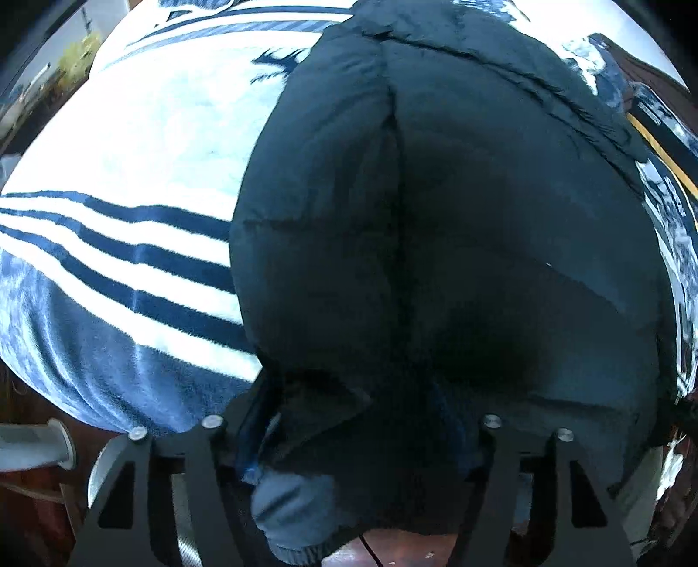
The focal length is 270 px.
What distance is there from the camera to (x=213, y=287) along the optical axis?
0.137 meters

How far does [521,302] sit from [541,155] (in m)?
0.142

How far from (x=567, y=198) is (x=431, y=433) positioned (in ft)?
0.635

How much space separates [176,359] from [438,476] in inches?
5.63

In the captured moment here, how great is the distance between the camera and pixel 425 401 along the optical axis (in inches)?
3.98

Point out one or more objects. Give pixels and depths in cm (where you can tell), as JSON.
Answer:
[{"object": "bed blanket", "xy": [131, 153]}, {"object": "white cylinder", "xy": [35, 445]}, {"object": "black puffer jacket", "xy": [458, 218], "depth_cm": 12.2}]

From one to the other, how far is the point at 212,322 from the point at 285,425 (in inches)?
2.82

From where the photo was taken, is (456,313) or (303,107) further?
(303,107)

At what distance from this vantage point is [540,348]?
10.7 centimetres

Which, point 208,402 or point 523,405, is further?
point 208,402

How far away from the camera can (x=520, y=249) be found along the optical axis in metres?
0.119

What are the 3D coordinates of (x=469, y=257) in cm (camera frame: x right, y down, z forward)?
(5.7, -1.9, 11.7)

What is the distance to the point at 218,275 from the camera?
139mm

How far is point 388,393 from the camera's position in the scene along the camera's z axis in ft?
0.335

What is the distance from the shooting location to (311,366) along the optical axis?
0.352ft

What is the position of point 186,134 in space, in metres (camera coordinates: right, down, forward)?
(-0.138, -0.140, 0.164)

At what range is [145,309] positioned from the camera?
5.03 inches

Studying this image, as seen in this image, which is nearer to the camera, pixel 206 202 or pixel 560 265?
pixel 560 265
